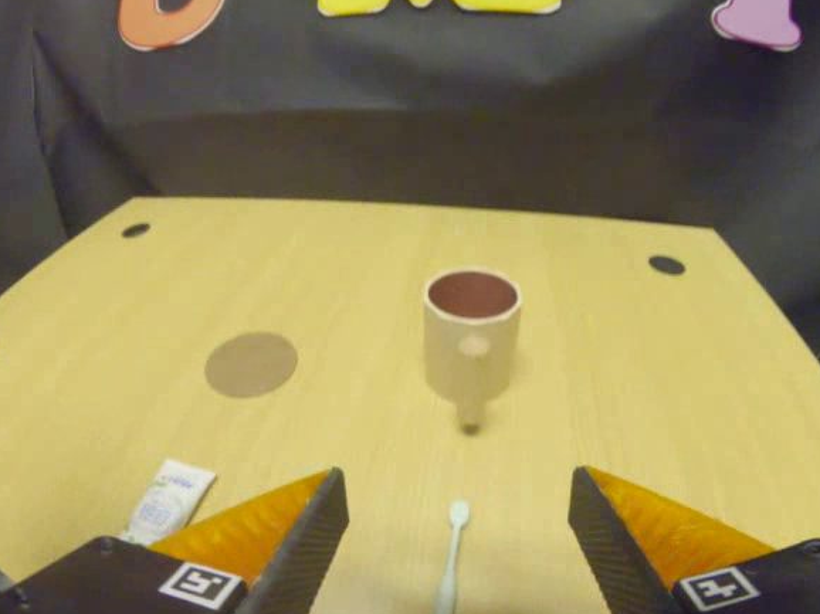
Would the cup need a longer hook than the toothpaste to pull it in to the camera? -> yes
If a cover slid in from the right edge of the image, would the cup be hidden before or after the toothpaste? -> before
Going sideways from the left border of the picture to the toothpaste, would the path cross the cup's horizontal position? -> no
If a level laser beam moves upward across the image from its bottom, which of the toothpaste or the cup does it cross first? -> the toothpaste
